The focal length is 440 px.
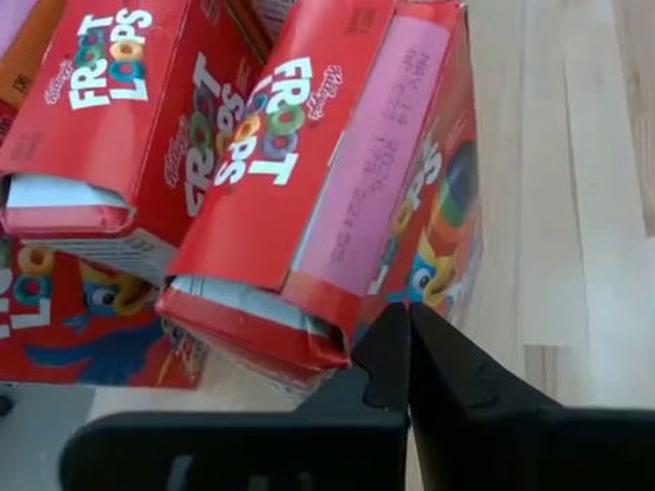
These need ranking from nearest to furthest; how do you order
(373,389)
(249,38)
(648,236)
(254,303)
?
(373,389) → (254,303) → (249,38) → (648,236)

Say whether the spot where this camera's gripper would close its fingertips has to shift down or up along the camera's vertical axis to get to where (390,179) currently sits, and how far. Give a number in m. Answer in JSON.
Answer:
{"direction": "up", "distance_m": 0.033}

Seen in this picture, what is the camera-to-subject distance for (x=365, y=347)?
78 mm

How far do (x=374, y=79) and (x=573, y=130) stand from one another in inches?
12.51

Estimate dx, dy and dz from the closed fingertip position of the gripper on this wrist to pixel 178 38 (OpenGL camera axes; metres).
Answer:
(-0.056, 0.070, -0.004)

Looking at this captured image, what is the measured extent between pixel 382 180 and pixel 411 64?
28 millimetres

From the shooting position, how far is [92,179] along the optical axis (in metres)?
0.095

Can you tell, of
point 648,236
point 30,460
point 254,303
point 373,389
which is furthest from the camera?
point 30,460

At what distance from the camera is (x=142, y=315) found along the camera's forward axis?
175mm

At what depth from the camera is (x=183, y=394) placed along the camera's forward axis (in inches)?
8.37

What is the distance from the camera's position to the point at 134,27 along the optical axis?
0.108 metres

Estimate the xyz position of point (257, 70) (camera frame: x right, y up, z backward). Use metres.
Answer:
(-0.023, 0.058, -0.149)

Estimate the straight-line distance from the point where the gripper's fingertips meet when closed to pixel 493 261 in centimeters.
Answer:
24.2

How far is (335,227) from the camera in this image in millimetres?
86

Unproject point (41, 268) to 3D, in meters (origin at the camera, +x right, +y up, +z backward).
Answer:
(-0.086, -0.007, -0.139)

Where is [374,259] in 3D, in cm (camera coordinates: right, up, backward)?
(0.9, -0.3, -8.7)

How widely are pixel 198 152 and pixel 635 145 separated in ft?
1.126

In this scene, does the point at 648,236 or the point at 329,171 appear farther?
the point at 648,236

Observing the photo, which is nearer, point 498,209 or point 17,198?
point 17,198

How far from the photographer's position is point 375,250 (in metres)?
0.087

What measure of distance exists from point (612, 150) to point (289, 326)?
34.5 centimetres

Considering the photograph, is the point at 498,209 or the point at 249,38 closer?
the point at 249,38

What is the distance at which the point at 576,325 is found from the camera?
291 mm

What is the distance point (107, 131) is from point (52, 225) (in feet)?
0.078

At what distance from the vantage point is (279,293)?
0.082 m

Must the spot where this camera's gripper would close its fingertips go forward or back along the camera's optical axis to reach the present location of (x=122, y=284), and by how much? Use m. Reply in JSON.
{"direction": "forward", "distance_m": 0.057}
